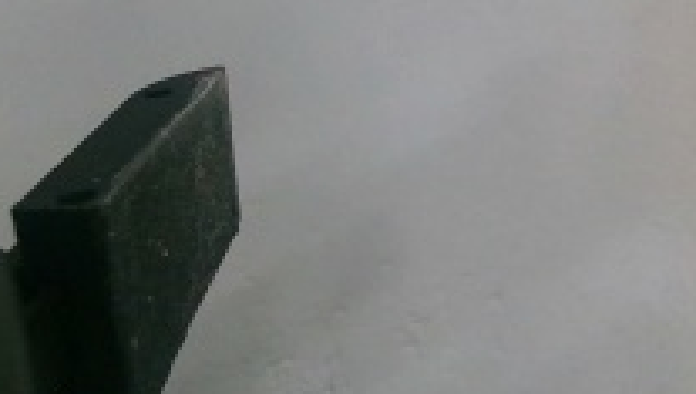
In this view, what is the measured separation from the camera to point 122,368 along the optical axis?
0.263 feet

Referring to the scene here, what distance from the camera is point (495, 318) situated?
0.472 feet

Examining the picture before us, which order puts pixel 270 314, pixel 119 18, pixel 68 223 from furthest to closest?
pixel 119 18, pixel 270 314, pixel 68 223

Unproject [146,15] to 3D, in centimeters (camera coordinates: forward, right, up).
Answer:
(16.3, -4.3, 4.0)

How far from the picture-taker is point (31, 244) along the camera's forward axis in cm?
7.6

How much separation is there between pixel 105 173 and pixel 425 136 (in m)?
0.089

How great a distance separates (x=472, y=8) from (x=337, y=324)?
82 mm

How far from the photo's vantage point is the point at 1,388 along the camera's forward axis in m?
0.062

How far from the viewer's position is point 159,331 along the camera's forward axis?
87 mm

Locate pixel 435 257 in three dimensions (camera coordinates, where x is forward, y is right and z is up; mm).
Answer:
(148, 18, -12)

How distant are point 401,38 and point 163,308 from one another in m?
0.098

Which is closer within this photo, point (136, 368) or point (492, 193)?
point (136, 368)

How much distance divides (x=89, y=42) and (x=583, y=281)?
0.377ft

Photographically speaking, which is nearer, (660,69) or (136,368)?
(136,368)

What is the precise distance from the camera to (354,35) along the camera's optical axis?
0.543 feet

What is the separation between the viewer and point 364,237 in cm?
14.8

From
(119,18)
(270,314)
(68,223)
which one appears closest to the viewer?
(68,223)

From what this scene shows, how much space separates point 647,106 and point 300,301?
3.65 inches

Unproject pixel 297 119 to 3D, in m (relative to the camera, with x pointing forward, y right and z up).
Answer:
(0.157, -0.010, 0.017)

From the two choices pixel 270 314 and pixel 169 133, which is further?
pixel 270 314

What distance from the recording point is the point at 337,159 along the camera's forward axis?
0.154m

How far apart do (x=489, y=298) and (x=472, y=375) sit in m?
0.015

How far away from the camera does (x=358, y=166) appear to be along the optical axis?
15.4 cm
